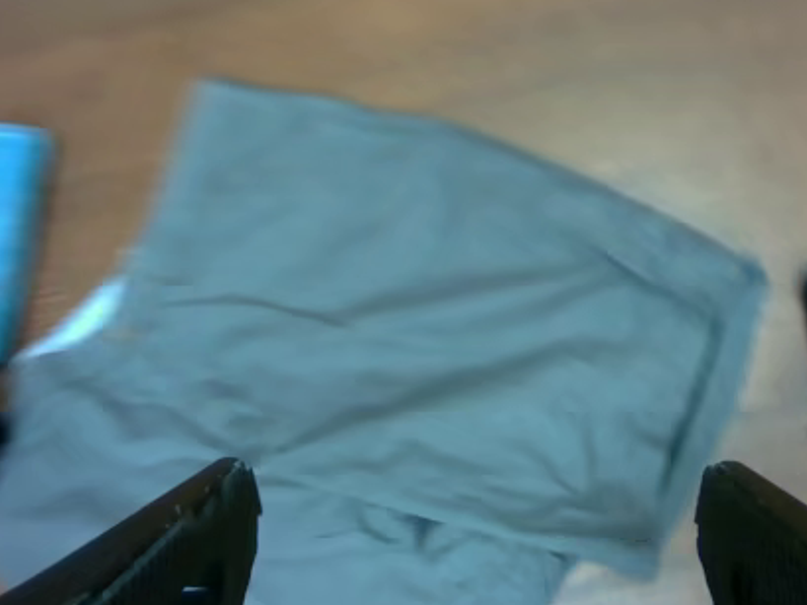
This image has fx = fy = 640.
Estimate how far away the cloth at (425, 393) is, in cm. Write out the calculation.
Real size ≈ 51.3 cm
Endpoints: (104, 328), (709, 451)
Apparent size = √((709 − 104)² + (451 − 328)²) = 617 px
Distance from the camera = focal length × real size ÷ apparent size = 640 × 51.3 ÷ 617 = 53.2 cm
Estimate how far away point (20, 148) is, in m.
0.597
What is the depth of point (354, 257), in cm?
53.5
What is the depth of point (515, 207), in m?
0.517
